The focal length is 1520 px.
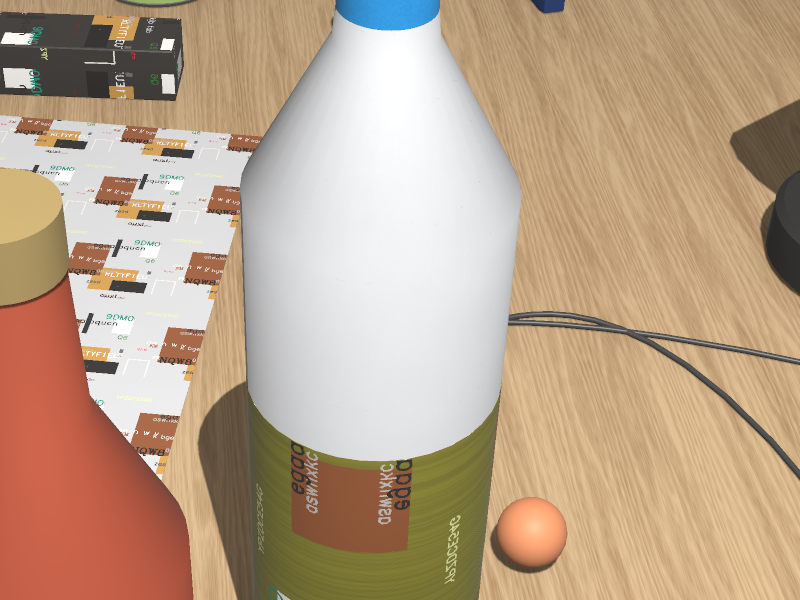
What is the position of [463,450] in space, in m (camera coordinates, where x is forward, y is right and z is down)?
(0.504, 0.021, 0.050)

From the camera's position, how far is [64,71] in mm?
934

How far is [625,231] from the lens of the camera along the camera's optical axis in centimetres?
85.8

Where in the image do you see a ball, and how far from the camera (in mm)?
[531,532], 642 mm

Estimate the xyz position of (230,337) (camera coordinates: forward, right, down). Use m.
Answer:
(0.774, -0.086, 0.019)

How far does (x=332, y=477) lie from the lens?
1.634ft

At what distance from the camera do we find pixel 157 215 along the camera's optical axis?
2.797 ft

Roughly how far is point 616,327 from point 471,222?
0.352 m

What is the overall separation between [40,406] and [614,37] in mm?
736

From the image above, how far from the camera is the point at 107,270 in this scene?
0.812 m

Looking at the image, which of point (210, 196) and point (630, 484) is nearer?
point (630, 484)

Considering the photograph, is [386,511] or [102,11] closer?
[386,511]

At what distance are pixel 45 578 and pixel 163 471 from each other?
0.318 metres

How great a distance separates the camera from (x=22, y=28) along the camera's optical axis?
3.085 ft

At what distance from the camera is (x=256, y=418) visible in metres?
0.512

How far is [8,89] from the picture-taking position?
0.943 metres

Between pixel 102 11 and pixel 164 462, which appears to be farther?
pixel 102 11

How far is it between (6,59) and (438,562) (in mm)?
528
